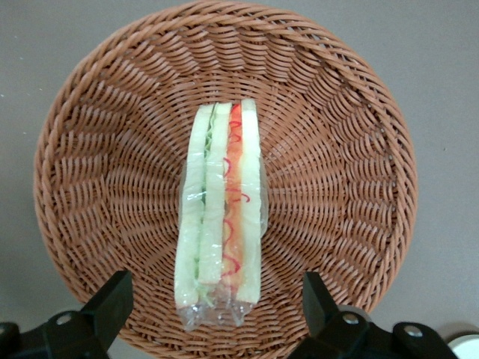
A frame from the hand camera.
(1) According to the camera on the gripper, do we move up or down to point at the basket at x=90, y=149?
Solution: up
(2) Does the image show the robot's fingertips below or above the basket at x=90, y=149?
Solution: Below.
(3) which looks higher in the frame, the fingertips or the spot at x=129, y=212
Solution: The spot at x=129, y=212.
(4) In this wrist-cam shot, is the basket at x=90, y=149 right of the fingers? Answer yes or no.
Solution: No.
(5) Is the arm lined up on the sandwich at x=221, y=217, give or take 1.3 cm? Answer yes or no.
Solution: No.
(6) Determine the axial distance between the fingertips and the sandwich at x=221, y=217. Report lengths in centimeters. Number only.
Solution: 1.4
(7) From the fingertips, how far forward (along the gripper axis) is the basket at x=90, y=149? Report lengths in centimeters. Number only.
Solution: 9.0
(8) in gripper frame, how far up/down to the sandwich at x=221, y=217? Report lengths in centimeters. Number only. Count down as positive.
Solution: -3.0
